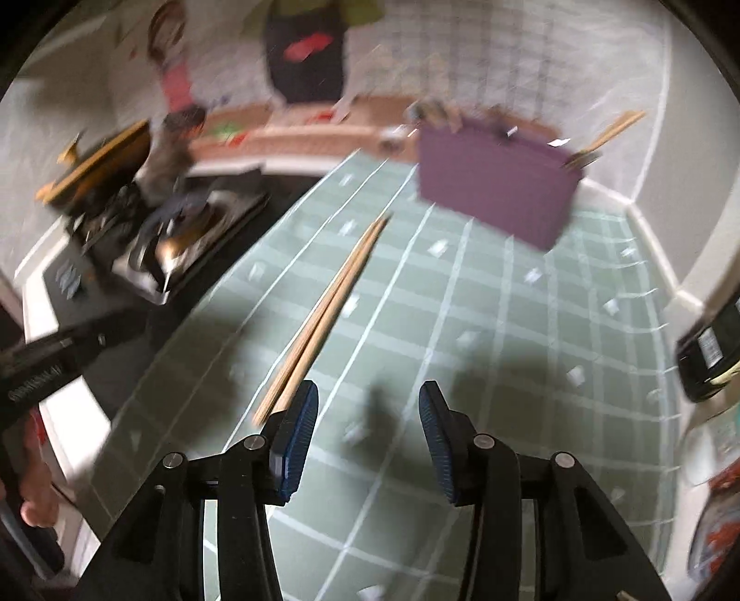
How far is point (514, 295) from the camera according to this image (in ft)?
0.757

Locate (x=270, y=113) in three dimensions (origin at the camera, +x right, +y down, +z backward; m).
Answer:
(-0.183, -0.372, -0.408)

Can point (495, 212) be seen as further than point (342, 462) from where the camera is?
Yes

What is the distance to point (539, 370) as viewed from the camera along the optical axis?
0.608ft

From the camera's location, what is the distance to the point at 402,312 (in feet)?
0.740

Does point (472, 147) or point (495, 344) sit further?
point (472, 147)

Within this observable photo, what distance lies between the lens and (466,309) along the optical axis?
0.224 metres

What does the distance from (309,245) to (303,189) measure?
4.98 inches

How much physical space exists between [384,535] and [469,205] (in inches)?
12.52

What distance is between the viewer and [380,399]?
18.1 centimetres

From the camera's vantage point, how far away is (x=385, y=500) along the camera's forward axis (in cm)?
14.0

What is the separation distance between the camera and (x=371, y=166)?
15.21 inches

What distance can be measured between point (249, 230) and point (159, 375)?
0.193 m

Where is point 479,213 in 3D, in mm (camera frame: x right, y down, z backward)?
(125, -114, -292)

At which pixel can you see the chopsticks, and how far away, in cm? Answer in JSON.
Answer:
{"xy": [324, 315], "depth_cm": 22.4}

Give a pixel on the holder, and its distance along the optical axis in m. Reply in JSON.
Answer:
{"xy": [495, 185], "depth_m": 0.253}

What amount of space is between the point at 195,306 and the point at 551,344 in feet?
1.044

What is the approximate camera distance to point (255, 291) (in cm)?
24.4

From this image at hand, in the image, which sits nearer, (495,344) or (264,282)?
(495,344)
